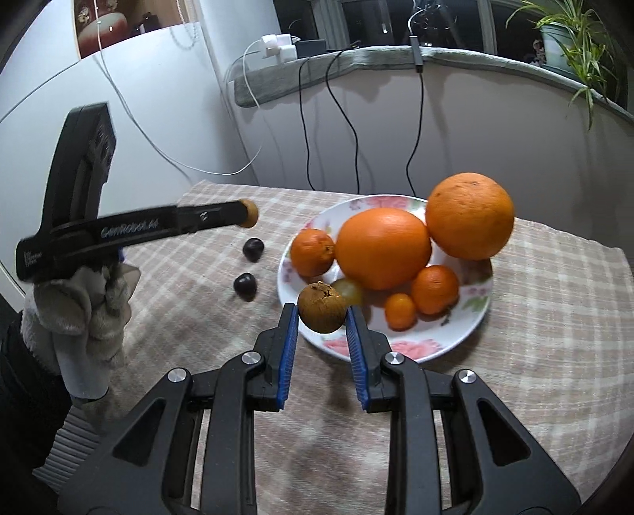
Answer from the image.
Prompt: The kumquat near (x=400, y=311) to the yellowish grape near (x=351, y=291), how far? Give it in mm.
Response: Around 38 millimetres, point to point.

Prompt: The kumquat near (x=400, y=311): less than 100 millimetres from camera?
Response: No

Prompt: Which one is deeper in the image, point (x=115, y=315) or point (x=315, y=351)?
Response: Probably point (x=315, y=351).

Prompt: What depth would a depth sensor at the camera report for point (x=318, y=414)? Give it in mm.
Response: 141 millimetres.

Prompt: How far do you reckon point (x=115, y=315) is from point (x=351, y=443)? Give it in mm.
Response: Roughly 180 millimetres.

Prompt: Point (x=324, y=150) is less than 1000 millimetres from camera, true?
Response: Yes

